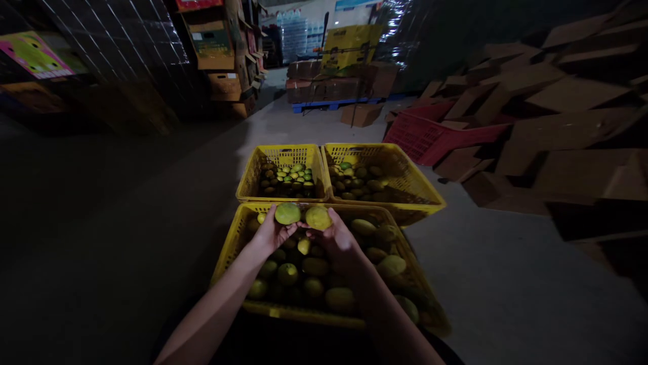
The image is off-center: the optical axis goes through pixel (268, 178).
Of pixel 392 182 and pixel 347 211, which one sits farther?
pixel 392 182

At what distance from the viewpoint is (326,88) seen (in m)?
1.71

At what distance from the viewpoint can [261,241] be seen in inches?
12.09

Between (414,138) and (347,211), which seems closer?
(347,211)

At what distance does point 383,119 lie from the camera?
5.233ft

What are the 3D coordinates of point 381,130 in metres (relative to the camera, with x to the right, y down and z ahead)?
(1.048, -0.593, 1.485)

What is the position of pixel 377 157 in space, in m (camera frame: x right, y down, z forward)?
(0.621, -0.156, 0.910)

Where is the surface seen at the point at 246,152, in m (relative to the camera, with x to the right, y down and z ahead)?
(-0.179, -0.285, 1.325)

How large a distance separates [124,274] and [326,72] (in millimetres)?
2888

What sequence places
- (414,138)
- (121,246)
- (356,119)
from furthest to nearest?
(356,119) > (414,138) > (121,246)

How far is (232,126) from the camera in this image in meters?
1.81

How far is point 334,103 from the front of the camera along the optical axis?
1.78 metres

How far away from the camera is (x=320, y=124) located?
161.8 cm

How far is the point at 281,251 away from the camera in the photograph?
52.0 cm

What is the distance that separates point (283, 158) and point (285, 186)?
0.23m

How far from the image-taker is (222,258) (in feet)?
1.44

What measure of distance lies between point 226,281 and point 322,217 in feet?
0.72

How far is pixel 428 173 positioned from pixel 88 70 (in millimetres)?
3058

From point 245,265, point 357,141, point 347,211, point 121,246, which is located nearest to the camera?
point 245,265

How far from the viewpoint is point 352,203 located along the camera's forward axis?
0.55 metres

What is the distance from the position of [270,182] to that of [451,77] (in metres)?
2.39

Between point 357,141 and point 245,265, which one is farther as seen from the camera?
point 357,141

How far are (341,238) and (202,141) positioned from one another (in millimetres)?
1668
